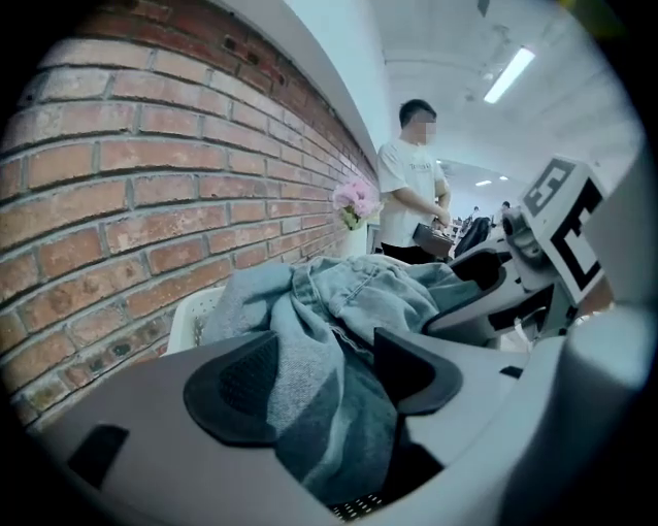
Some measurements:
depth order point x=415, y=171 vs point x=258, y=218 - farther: Point x=415, y=171.
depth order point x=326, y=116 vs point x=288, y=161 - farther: Point x=326, y=116.
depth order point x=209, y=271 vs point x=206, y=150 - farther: Point x=209, y=271.
